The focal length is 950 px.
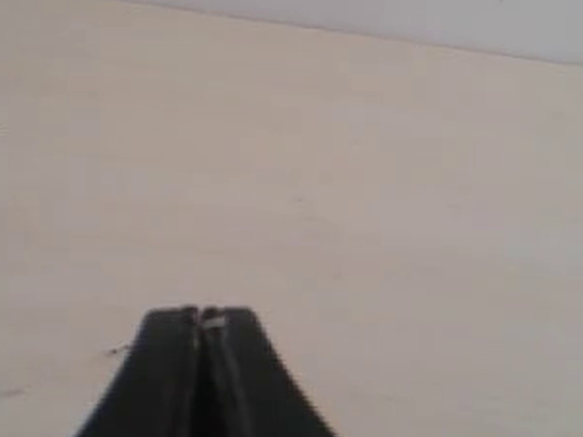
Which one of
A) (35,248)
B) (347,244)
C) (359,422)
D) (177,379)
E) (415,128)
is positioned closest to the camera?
(177,379)

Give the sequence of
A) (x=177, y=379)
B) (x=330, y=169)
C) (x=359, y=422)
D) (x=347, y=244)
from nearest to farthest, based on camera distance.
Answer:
(x=177, y=379)
(x=359, y=422)
(x=347, y=244)
(x=330, y=169)

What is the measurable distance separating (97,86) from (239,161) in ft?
0.340

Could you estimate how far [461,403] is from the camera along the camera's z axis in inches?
15.94

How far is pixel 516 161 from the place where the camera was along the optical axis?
1.896 ft

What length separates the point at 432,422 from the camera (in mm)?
392

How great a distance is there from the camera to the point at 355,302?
1.447ft

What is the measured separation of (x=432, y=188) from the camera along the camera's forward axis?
535mm

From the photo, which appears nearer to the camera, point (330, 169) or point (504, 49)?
point (330, 169)

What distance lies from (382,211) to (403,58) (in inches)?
7.80

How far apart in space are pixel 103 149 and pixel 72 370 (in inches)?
6.29

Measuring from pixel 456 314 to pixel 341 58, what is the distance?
0.253 m

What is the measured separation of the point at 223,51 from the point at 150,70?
6.4 cm

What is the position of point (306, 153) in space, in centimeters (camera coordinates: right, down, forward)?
(0.9, -3.6, 53.7)

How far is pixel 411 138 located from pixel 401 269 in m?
0.132

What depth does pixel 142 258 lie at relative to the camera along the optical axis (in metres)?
0.433

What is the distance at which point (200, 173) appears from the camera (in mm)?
500

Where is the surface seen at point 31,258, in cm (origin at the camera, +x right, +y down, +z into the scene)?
(-11.5, 1.8, 41.7)

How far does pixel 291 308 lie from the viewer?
42.8 centimetres

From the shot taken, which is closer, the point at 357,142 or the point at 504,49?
the point at 357,142

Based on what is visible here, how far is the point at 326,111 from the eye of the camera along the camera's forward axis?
22.96 inches

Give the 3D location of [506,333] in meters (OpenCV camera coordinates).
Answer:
(0.095, 0.050, 0.446)
